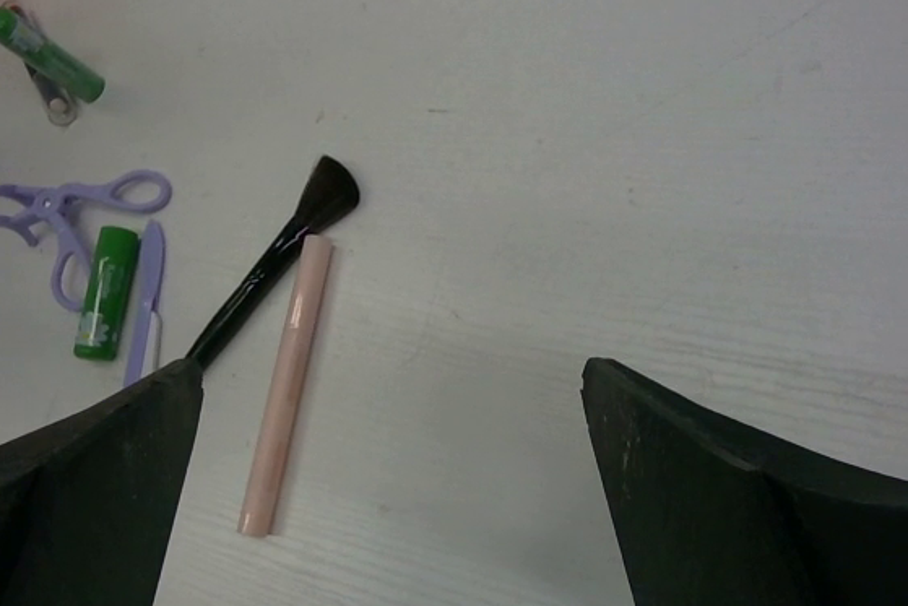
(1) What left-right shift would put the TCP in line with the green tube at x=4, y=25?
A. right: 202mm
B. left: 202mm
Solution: B
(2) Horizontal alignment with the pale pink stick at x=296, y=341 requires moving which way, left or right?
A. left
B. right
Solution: A
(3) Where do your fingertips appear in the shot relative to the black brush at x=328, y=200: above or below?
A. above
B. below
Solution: B
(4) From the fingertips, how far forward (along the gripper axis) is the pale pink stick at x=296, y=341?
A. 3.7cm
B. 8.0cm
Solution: B
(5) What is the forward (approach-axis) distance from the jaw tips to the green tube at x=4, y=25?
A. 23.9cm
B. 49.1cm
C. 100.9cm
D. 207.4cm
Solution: A
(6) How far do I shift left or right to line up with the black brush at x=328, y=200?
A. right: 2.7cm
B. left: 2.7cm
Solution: B
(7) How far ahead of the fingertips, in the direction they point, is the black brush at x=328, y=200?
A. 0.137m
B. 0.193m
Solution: A
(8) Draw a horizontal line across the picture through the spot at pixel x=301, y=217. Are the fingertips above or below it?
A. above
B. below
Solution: B
